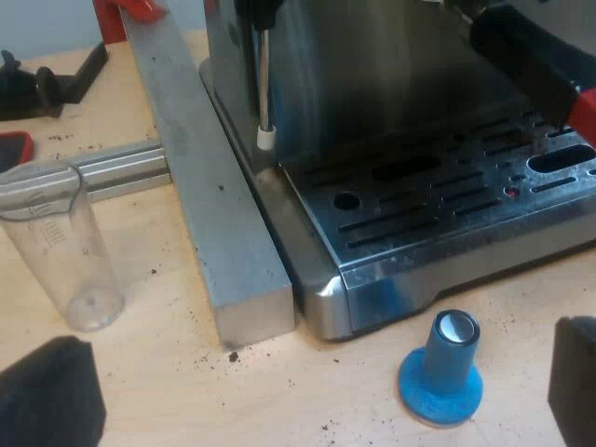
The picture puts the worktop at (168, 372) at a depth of 37 cm.
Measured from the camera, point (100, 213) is 47 cm away.
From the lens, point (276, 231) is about 39 cm away.
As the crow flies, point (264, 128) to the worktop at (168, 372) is 18 cm.
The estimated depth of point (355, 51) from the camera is 39 cm.
